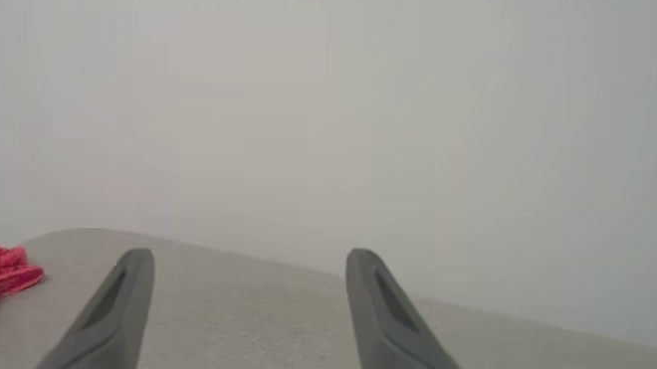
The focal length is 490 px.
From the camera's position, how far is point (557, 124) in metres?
0.447

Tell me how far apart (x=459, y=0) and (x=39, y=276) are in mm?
456

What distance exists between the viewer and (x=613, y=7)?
0.397m

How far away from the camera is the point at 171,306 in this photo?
39.0cm

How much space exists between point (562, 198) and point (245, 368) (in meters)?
0.318

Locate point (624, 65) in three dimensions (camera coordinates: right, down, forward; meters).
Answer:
(0.223, -0.092, 0.412)

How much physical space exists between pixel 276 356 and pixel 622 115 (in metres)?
0.330

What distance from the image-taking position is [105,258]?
0.471 metres

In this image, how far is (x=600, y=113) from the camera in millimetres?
433

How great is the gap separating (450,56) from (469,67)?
0.019 m

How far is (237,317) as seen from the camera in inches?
14.91

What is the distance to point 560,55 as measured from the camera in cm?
42.3

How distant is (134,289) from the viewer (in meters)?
0.100

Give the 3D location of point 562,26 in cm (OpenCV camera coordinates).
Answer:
(18.0, -12.4, 41.3)

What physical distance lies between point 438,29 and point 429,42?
13mm

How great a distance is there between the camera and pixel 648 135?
427 mm

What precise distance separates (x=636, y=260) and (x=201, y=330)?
0.379 m

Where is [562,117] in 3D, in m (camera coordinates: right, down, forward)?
(0.192, -0.056, 0.444)
